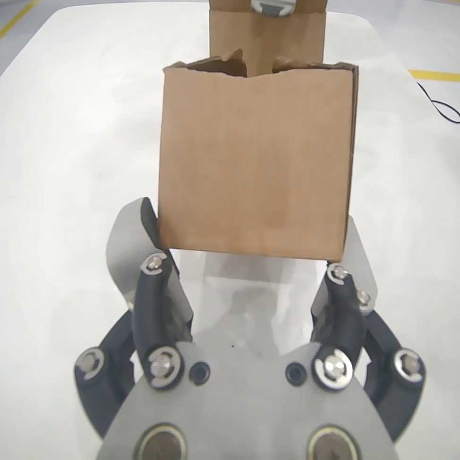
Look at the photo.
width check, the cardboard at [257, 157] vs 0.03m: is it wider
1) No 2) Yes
2)
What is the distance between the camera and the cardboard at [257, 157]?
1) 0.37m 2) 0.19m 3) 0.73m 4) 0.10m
4)
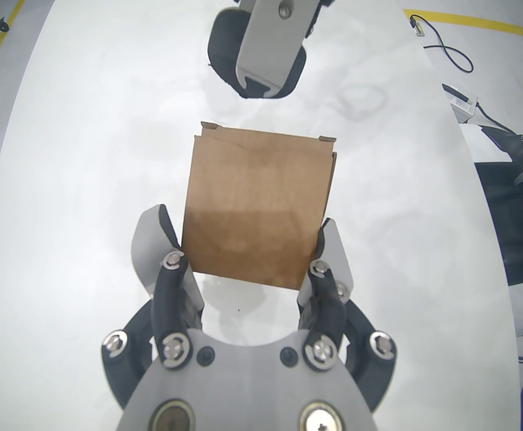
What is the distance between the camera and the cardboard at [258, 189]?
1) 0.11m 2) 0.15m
1)
